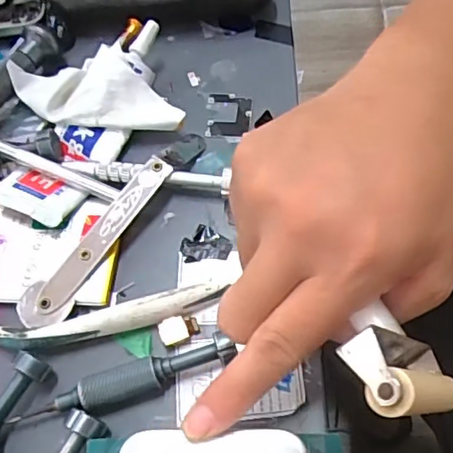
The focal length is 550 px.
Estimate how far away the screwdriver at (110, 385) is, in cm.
25.2
